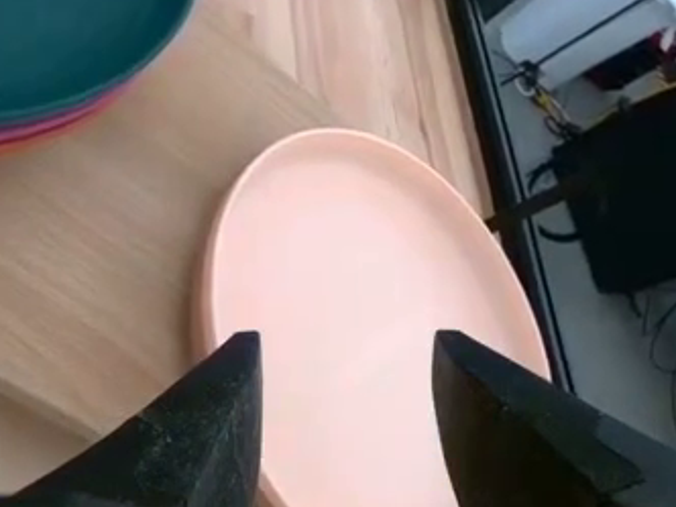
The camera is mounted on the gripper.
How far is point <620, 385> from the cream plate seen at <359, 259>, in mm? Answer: Around 2075 millimetres
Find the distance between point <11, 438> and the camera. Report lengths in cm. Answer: Around 21 centimetres
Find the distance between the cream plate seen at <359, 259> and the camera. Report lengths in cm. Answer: Around 29 centimetres
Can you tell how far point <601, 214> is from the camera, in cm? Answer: Around 216 centimetres
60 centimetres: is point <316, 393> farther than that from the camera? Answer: Nope
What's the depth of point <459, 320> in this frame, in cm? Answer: Around 32 centimetres
